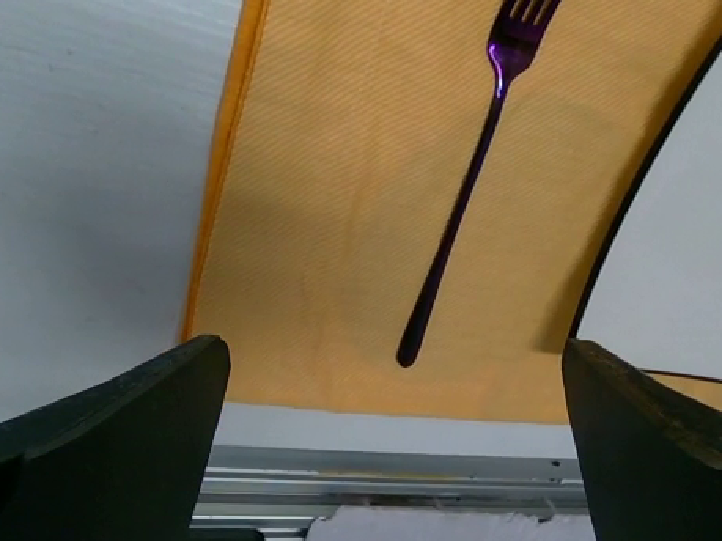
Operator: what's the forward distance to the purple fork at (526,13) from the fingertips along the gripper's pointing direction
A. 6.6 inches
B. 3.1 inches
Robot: A. 6.6 inches
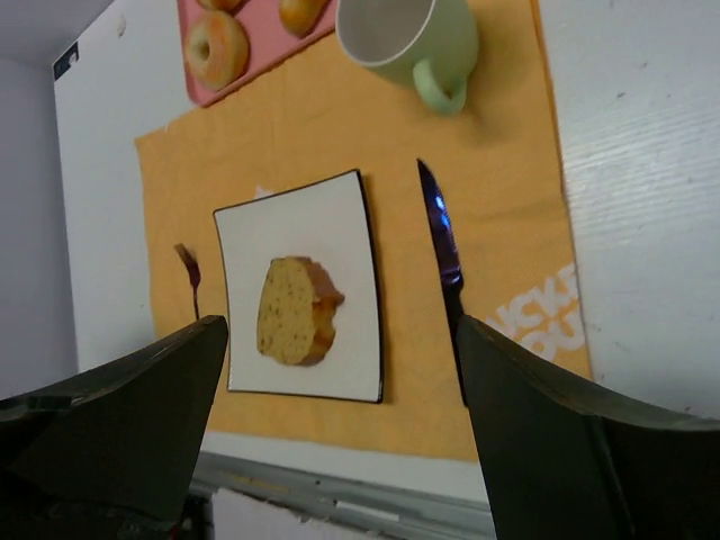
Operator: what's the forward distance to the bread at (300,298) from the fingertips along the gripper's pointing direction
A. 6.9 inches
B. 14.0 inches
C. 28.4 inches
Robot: A. 6.9 inches
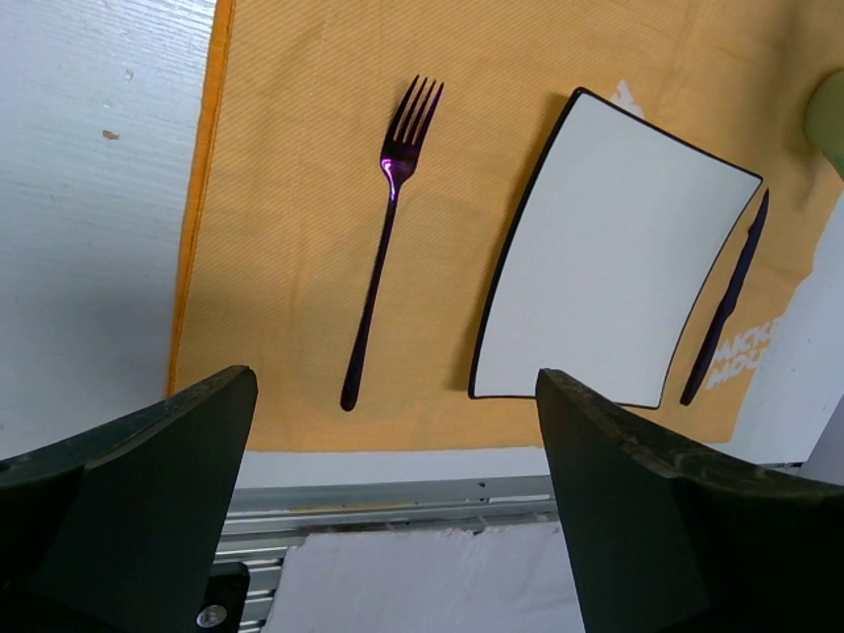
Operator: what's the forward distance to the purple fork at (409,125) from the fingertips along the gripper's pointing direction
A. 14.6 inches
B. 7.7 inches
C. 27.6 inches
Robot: B. 7.7 inches
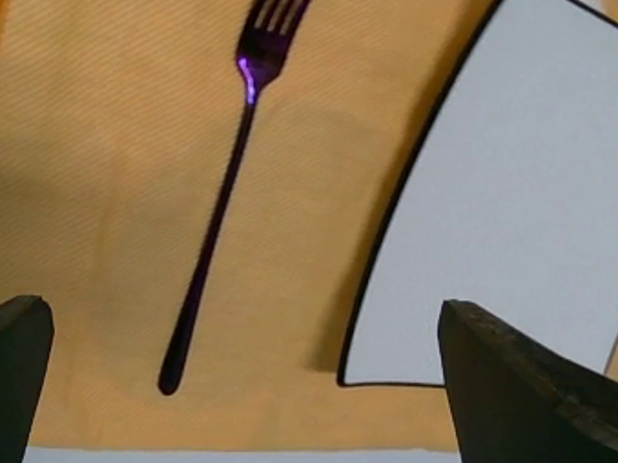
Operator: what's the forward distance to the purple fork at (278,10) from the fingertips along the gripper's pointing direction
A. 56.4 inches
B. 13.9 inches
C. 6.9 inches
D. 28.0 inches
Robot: C. 6.9 inches
